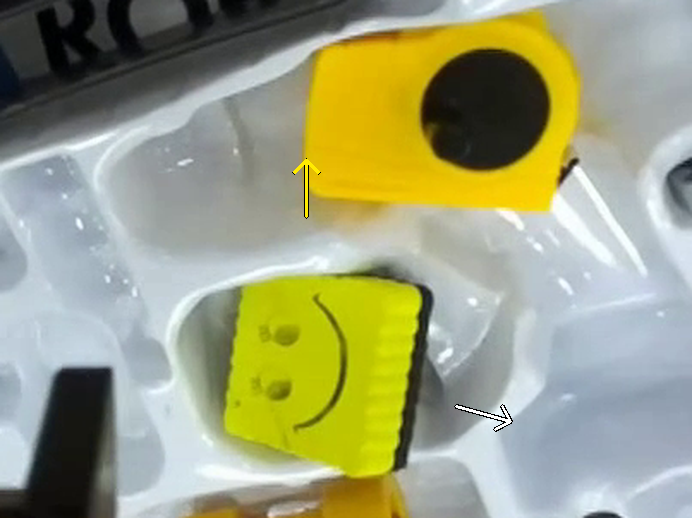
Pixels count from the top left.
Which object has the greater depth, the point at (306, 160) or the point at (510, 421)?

the point at (510, 421)

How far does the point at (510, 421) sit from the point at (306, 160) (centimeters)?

10.2cm

